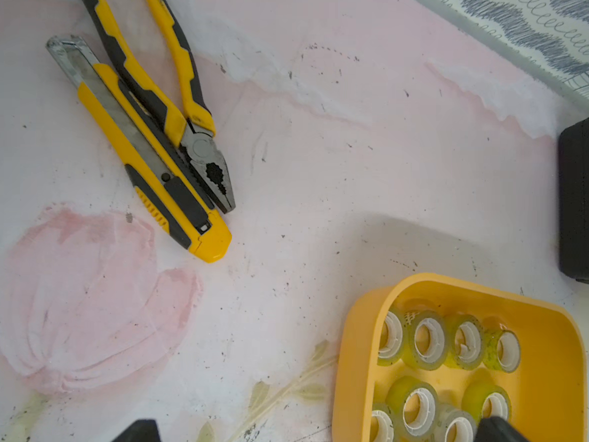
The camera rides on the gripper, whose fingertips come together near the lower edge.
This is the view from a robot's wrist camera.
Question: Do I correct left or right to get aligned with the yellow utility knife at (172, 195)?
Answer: left

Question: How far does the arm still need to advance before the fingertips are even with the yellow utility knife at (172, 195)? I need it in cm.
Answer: about 14.6 cm

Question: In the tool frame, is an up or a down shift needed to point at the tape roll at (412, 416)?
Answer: down

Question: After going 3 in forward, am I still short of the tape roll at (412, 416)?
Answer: yes

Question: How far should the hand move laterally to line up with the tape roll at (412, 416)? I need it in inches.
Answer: 3.3 in to the right

